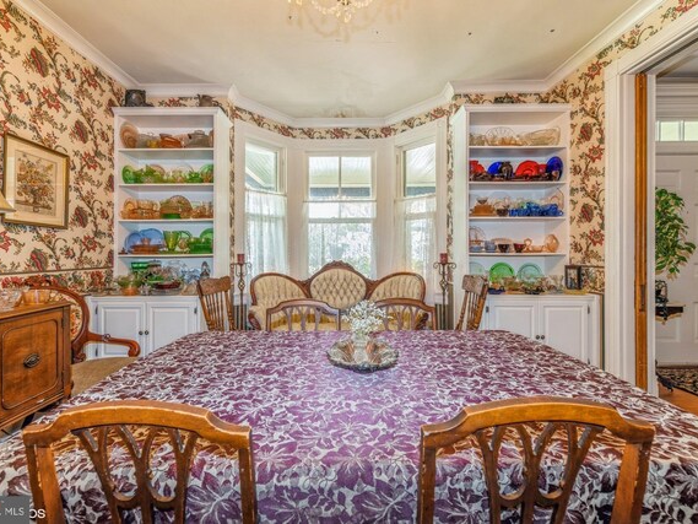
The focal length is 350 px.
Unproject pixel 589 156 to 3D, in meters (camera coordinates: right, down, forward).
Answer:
(2.03, -0.89, 3.00)

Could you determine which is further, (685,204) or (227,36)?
(685,204)

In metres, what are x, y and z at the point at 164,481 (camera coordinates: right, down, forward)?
(-0.38, 0.45, 0.70)

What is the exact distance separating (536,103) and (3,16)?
412 cm

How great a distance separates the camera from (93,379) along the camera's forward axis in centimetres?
208

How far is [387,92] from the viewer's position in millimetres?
3524

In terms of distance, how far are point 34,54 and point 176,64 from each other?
99 centimetres

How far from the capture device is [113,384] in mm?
1099

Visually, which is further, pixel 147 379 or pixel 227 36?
pixel 227 36

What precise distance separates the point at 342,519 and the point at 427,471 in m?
0.28

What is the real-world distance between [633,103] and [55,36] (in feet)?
14.0

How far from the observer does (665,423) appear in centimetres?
89

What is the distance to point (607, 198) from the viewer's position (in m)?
2.75

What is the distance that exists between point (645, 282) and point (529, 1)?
214 centimetres

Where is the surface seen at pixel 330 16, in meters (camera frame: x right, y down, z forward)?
(-0.14, -1.74, 2.45)

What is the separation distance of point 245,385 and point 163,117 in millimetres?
3071

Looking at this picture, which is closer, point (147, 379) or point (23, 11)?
point (147, 379)

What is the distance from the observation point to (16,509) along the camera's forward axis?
26.6 inches

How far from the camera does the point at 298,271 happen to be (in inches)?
164

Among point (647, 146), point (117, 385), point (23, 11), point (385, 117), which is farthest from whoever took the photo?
point (385, 117)

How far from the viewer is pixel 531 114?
3.35m

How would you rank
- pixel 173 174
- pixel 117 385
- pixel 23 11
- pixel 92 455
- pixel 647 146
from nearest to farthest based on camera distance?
1. pixel 92 455
2. pixel 117 385
3. pixel 23 11
4. pixel 647 146
5. pixel 173 174

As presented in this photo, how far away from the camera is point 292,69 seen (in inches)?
120
